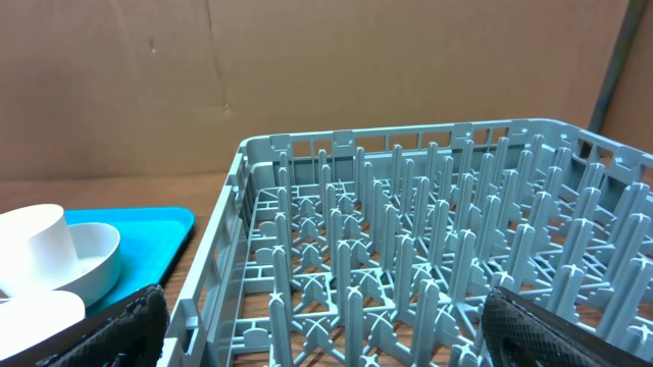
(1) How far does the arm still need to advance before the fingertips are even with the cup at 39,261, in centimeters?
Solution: Approx. 17.4 cm
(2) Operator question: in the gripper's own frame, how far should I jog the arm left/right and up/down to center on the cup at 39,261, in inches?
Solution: 10.5 in to the left / 4.9 in down
